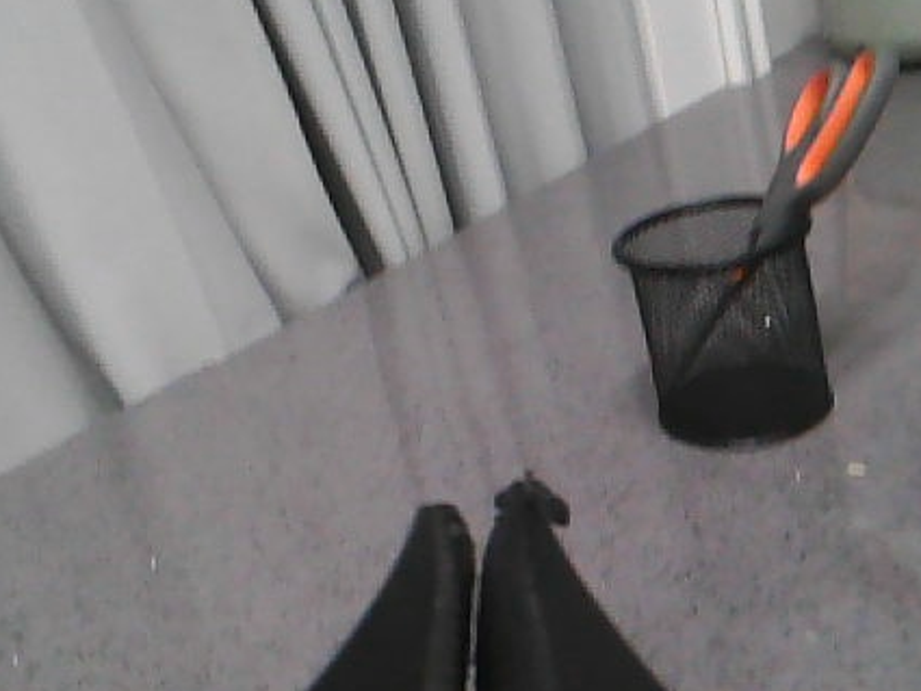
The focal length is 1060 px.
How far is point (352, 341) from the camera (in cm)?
71.2
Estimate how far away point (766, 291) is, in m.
0.462
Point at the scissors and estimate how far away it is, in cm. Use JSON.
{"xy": [835, 113], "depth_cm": 46.6}
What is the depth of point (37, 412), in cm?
66.0
